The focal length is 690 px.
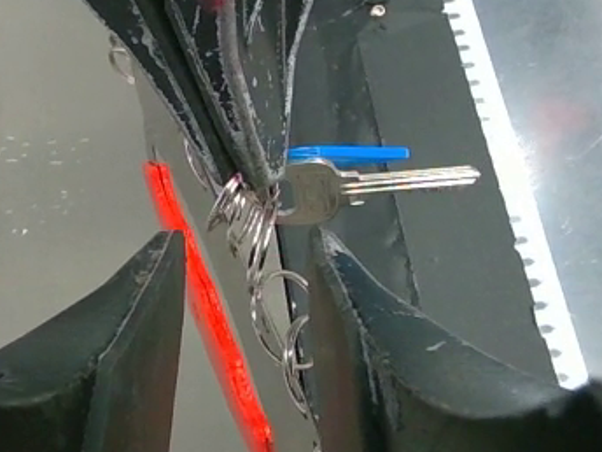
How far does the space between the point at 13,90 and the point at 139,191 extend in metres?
0.103

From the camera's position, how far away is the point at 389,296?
0.366 ft

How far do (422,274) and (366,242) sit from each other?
3.1 cm

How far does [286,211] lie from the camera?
0.161 m

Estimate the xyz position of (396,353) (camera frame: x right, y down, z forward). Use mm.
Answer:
(11, 15, 85)

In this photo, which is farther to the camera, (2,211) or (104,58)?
(104,58)

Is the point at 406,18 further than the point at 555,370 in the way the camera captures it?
Yes

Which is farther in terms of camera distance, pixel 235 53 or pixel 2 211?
pixel 2 211

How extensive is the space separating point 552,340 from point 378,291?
0.248m

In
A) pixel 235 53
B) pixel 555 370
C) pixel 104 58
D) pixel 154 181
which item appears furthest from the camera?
pixel 104 58

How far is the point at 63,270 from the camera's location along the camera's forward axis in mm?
353

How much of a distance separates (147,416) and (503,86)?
32.6 cm

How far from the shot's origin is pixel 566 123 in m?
0.365

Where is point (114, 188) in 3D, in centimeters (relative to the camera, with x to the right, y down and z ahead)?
(-10.1, -2.0, 36.5)

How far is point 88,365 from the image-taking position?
0.257 feet

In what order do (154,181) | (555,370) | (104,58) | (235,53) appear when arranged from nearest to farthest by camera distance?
(235,53) → (555,370) → (154,181) → (104,58)

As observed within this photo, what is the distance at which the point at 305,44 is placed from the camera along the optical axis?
38.2 centimetres

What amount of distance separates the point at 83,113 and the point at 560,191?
25.9cm

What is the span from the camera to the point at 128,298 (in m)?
0.102

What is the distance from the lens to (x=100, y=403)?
0.207 ft

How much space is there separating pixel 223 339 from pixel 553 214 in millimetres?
175

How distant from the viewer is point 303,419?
1.087ft

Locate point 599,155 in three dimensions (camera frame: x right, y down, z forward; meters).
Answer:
(0.151, -0.037, 0.359)
